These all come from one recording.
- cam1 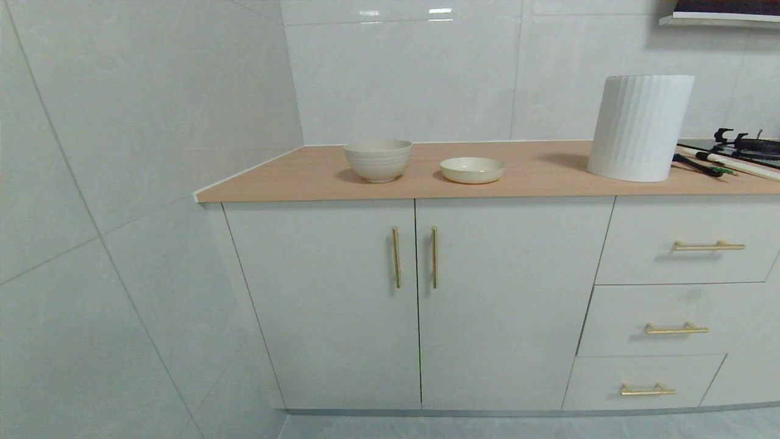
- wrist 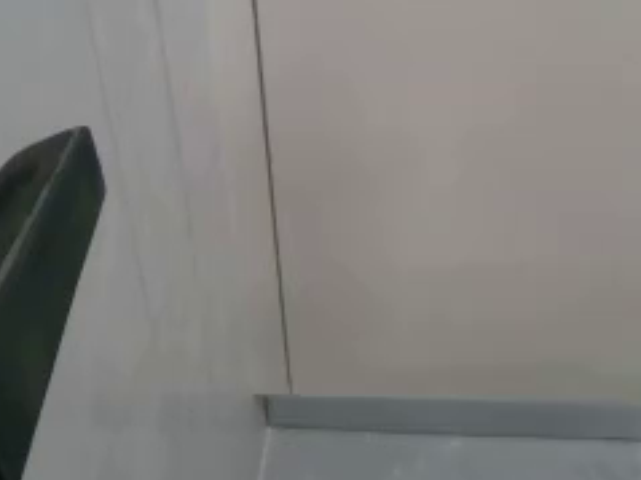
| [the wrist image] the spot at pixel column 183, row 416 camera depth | 589 mm |
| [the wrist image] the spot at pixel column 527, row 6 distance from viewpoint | 574 mm |
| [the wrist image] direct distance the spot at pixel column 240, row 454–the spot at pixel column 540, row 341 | 283 mm |
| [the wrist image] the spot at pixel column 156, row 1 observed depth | 486 mm |
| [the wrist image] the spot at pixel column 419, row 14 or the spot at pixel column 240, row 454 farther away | The spot at pixel column 240, row 454 |
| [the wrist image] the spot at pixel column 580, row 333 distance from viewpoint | 759 mm |
